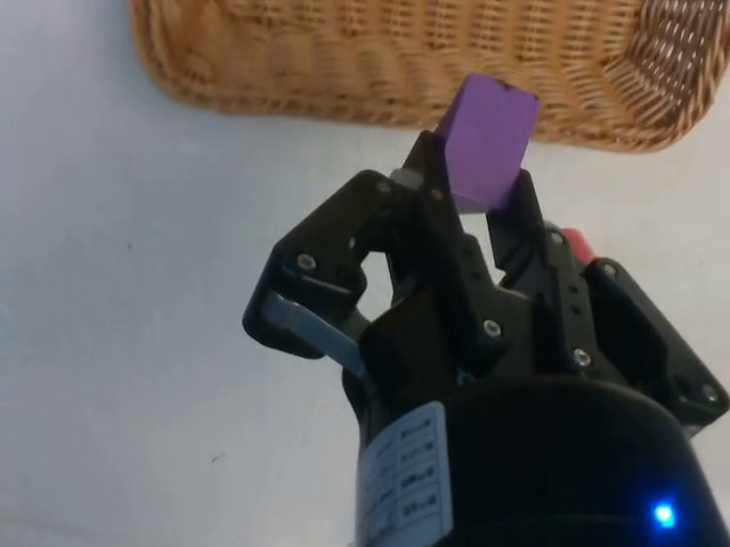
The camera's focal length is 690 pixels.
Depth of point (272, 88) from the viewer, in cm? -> 34.6 centimeters
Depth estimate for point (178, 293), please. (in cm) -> 49.4 centimeters
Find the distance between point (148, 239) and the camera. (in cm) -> 46.7 centimeters
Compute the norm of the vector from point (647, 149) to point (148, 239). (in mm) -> 314 millimeters
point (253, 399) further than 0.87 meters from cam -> no
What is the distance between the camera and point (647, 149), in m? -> 0.383 meters
